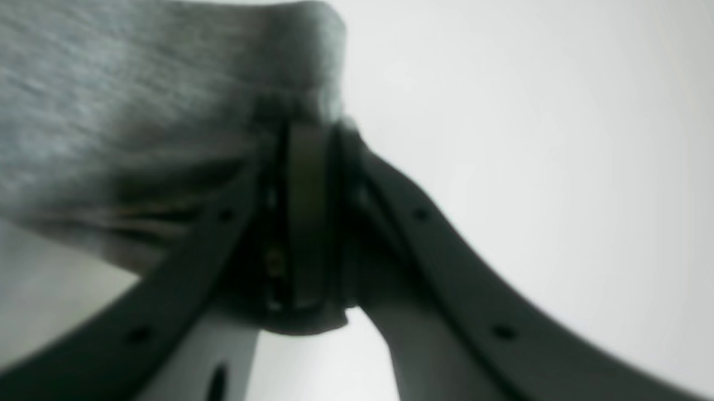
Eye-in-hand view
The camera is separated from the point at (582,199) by 33.3 cm.
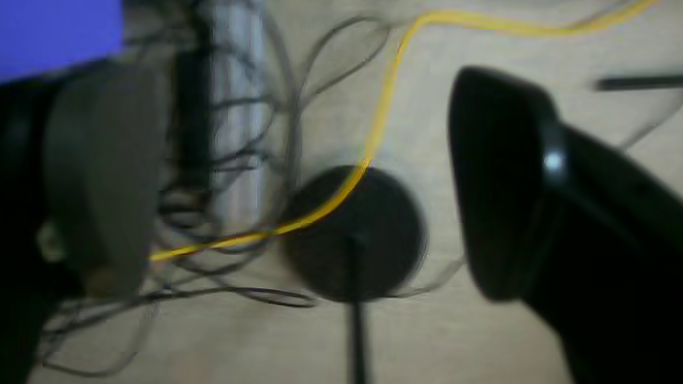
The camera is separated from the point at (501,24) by 76.7 cm.
